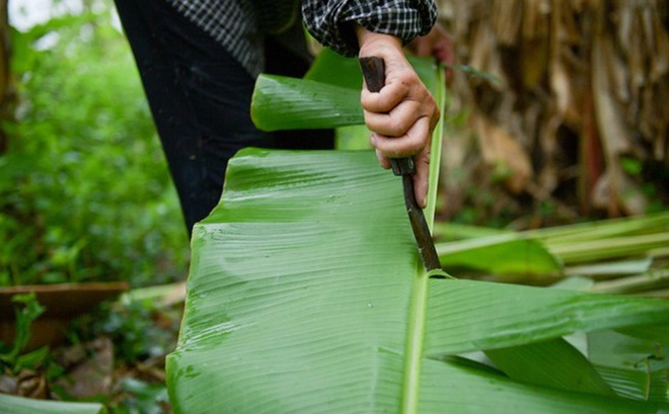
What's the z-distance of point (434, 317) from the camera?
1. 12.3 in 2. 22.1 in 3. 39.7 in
3.
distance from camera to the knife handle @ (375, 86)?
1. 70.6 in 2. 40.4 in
2.
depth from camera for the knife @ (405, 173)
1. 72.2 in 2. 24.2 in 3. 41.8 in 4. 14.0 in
3.
